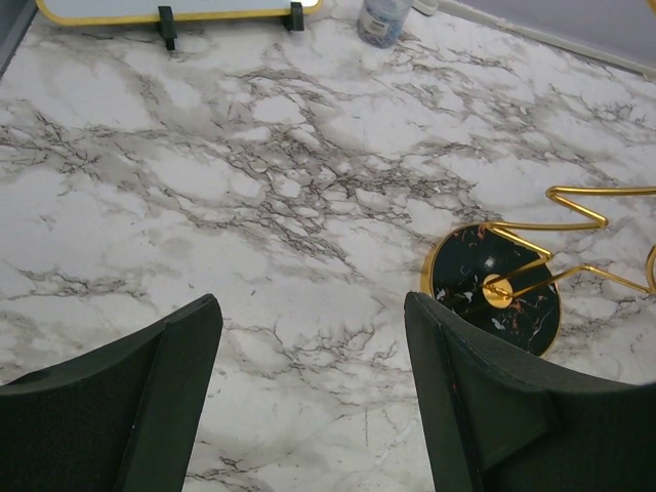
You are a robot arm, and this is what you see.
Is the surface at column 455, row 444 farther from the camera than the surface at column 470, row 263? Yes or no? No
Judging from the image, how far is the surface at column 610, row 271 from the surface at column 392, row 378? 0.318m
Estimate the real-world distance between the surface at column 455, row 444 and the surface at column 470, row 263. 0.342m
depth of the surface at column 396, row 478 0.343m
